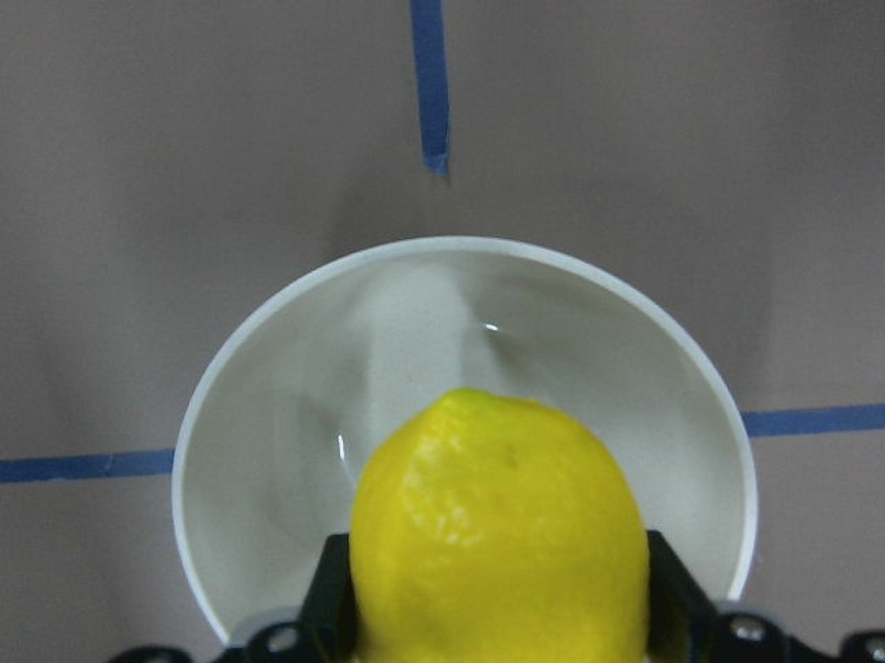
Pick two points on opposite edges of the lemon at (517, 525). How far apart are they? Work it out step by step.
Physical size ≈ 6.2 cm
Opposite edges: (351, 525), (642, 525)
Apparent size = 642 - 351 = 291 px
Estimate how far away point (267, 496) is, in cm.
20.6
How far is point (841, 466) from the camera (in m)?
0.230
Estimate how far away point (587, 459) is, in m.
0.137
